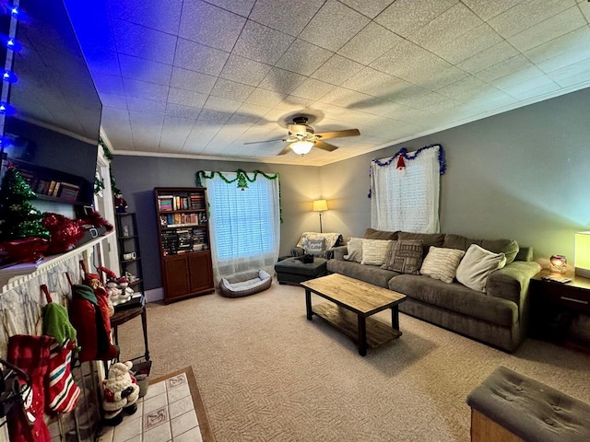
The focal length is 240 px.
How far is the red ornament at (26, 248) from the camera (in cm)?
70.3
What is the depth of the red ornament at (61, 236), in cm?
89.8
